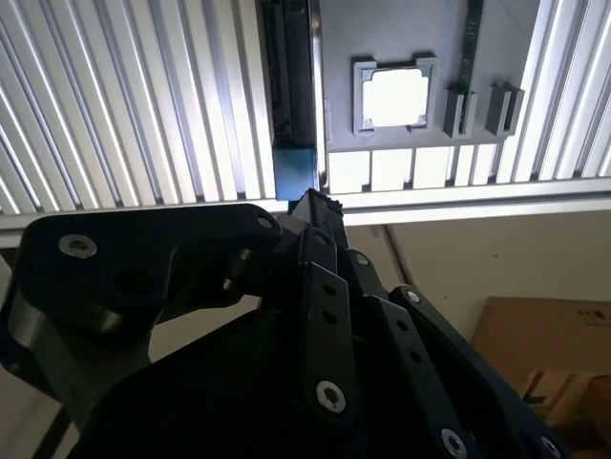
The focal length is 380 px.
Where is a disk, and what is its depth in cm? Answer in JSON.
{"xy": [294, 172], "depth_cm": 17.8}
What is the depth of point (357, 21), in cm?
27.6
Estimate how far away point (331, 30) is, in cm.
27.9
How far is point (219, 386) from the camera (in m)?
0.063
